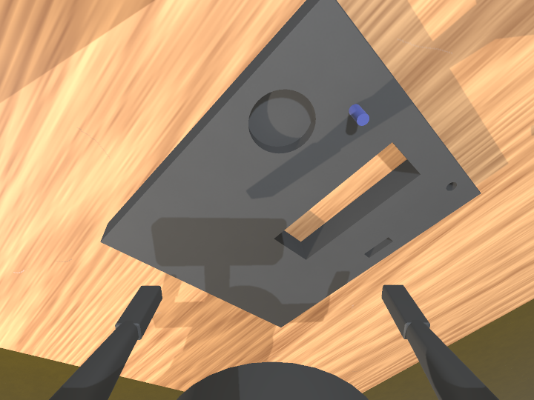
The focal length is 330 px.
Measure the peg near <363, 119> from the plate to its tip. 1.1 cm
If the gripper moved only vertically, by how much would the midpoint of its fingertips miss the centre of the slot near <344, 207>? 4.9 cm
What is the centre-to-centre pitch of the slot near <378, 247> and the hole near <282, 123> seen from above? 11.2 cm
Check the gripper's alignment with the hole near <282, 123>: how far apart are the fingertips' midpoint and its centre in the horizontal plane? 6.4 cm
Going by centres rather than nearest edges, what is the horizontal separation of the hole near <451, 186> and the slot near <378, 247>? 5.7 cm
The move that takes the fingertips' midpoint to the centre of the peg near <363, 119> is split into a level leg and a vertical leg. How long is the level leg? 8.1 cm
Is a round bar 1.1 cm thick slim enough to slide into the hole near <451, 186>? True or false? False
